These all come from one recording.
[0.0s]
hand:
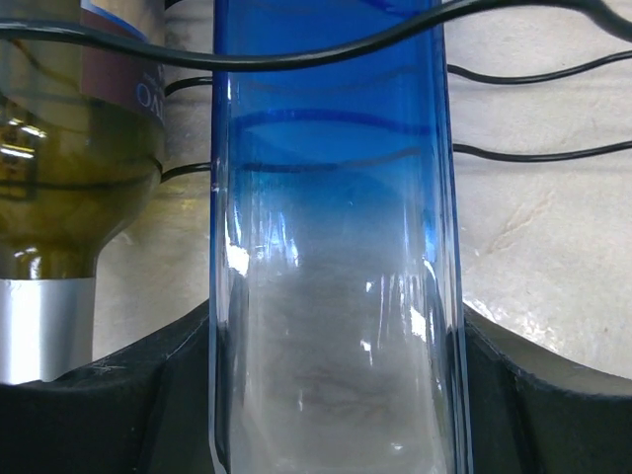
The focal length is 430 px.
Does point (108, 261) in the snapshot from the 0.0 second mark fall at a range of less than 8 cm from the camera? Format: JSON {"value": false}
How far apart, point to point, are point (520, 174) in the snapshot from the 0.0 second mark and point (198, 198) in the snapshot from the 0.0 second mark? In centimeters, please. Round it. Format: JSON {"value_cm": 15}
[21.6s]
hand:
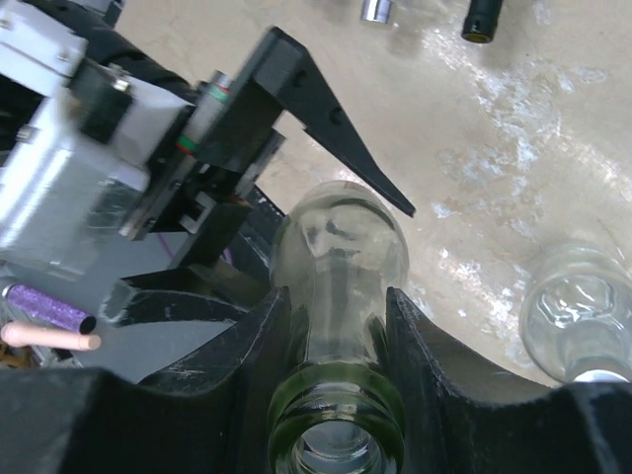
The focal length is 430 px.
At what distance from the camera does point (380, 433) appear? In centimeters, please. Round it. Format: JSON {"value_cm": 10}
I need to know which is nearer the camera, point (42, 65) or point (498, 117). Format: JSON {"value": "point (42, 65)"}
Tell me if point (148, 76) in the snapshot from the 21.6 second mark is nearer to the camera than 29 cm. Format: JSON {"value": true}
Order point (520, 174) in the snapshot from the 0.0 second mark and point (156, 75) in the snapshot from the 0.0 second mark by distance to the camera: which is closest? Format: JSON {"value": "point (156, 75) in the snapshot from the 0.0 second mark"}
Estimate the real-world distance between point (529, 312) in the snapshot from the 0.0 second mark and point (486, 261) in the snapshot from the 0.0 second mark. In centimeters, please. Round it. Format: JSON {"value_cm": 3}
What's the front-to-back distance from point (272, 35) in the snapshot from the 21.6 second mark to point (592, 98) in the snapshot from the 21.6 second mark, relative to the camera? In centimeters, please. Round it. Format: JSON {"value_cm": 22}
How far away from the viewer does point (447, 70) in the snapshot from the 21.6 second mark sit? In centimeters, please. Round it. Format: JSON {"value_cm": 44}
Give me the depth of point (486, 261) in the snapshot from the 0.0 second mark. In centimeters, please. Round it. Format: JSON {"value_cm": 19}
